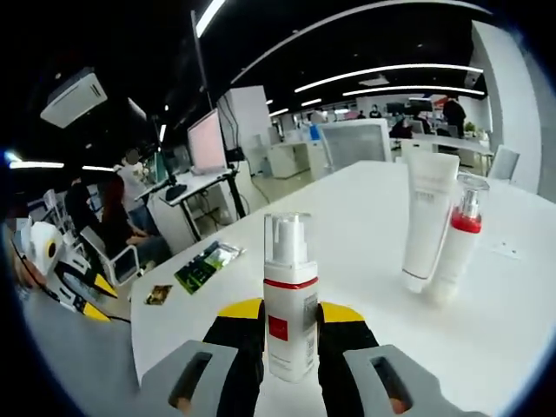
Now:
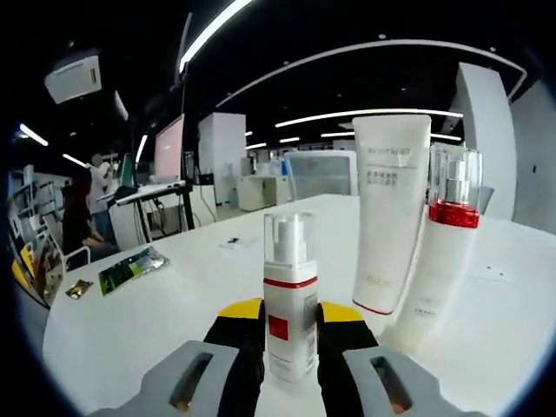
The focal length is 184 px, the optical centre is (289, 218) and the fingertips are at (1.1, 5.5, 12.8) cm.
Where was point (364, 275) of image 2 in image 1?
[411, 254]
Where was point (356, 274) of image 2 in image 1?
[406, 252]
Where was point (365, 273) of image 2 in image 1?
[411, 252]
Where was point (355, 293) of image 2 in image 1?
[405, 264]
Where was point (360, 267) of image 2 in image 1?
[408, 247]
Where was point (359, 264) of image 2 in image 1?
[407, 245]
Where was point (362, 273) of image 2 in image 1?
[409, 252]
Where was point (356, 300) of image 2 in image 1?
[405, 267]
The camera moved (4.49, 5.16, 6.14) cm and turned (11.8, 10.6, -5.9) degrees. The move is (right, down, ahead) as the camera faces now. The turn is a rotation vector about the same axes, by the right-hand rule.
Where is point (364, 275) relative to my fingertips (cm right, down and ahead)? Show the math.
Match in image 1: (411, 254)
Lens distortion: too large to triangulate
Estimated depth: about 13.4 cm
Right of the camera: about 6.0 cm
Down from the camera: about 4.6 cm
Offset = (right, down, depth) - fingertips = (6.0, 4.6, 13.4) - (1.1, 5.5, 12.8) = (4.9, -0.9, 0.6) cm
Between the fingers? maybe
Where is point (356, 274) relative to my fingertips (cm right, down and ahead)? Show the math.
Match in image 1: (406, 252)
Lens distortion: too large to triangulate
Estimated depth: about 14.5 cm
Right of the camera: about 5.7 cm
Down from the camera: about 4.8 cm
Offset = (right, down, depth) - fingertips = (5.7, 4.8, 14.5) - (1.1, 5.5, 12.8) = (4.6, -0.7, 1.7) cm
Between the fingers? no
